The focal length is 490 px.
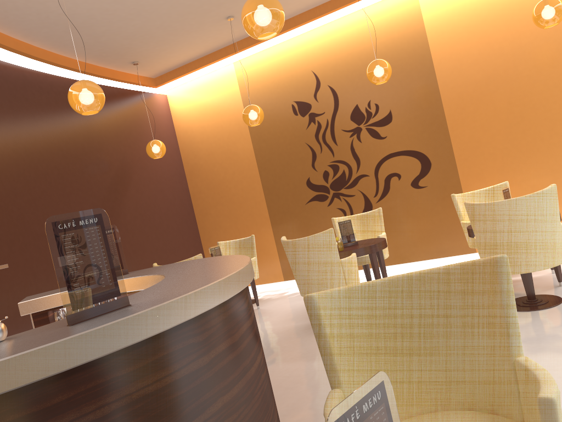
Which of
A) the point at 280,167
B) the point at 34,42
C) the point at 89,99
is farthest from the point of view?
the point at 280,167

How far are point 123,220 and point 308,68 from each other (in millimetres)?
3664

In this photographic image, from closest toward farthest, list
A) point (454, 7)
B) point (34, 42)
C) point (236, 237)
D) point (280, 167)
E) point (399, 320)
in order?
point (399, 320), point (34, 42), point (454, 7), point (280, 167), point (236, 237)

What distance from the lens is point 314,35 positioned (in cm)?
746

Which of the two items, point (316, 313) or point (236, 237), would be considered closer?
point (316, 313)

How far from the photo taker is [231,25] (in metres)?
6.63

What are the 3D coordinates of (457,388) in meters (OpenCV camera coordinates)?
(0.66, 0.66, 1.82)

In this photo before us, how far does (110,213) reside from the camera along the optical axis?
7108 mm

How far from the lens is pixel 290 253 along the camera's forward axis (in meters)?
5.14

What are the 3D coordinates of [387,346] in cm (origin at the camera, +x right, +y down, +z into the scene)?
(41, 52, 187)

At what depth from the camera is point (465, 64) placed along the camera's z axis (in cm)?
654

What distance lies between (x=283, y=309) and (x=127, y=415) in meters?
4.86

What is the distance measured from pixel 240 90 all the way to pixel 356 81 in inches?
80.2

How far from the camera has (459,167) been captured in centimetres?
673

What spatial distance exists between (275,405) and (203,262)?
103cm

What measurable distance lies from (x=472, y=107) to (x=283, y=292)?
3.89 metres

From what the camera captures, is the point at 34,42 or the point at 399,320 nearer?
the point at 399,320

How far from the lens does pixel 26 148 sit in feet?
19.3

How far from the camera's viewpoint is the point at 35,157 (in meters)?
6.00

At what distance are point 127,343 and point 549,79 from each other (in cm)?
626

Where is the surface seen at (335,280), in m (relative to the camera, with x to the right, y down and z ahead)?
(0.55, 0.71, 4.98)

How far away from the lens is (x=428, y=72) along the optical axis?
6763 mm

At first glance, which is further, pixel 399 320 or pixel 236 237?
pixel 236 237
